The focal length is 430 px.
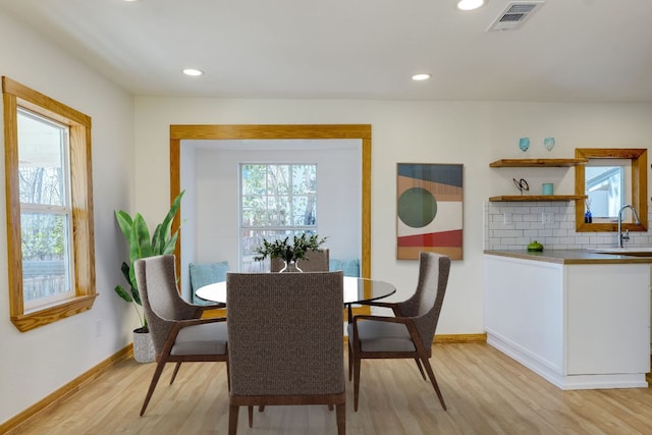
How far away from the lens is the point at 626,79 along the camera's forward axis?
356cm

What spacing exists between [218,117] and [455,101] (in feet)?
7.45

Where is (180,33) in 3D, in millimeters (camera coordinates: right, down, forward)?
(-890, -1131, 2656)

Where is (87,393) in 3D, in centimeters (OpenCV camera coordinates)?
(-161, 119, 292)

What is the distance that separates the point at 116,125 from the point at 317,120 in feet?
5.76

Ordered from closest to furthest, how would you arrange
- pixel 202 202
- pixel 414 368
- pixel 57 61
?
pixel 57 61 < pixel 414 368 < pixel 202 202

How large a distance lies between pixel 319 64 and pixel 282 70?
310 mm

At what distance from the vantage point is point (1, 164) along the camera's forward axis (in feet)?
7.70

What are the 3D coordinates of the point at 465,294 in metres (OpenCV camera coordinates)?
(1.34, 0.74, 4.16)

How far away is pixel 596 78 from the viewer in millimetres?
3521

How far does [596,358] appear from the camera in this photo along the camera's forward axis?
2936mm

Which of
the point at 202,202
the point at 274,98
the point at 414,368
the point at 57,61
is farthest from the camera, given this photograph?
the point at 202,202

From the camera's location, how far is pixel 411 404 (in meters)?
2.69

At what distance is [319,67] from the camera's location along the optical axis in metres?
3.25

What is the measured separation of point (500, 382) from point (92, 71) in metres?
3.80

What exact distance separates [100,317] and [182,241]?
1416 mm

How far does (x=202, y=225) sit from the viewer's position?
17.8ft

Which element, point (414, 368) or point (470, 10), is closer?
point (470, 10)

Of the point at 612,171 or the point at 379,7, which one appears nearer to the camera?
the point at 379,7

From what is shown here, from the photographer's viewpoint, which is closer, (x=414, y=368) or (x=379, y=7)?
(x=379, y=7)

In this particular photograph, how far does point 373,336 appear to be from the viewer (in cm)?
254

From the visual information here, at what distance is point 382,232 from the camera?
4133 millimetres

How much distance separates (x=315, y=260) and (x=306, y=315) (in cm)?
165
